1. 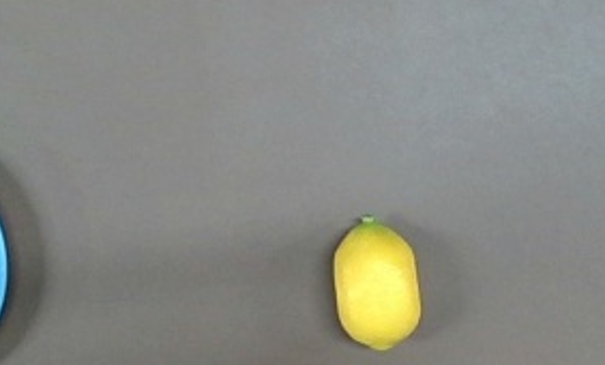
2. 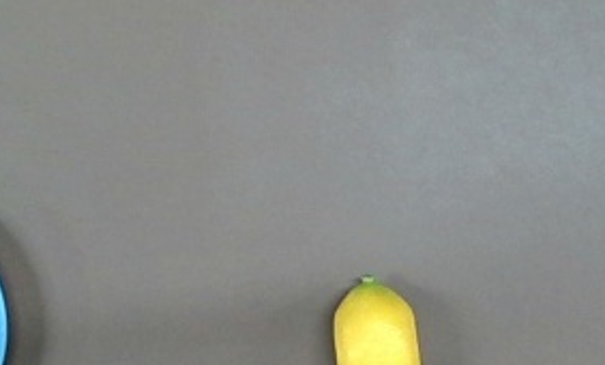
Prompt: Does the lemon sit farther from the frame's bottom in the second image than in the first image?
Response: no

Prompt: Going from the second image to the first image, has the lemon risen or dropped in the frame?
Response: risen

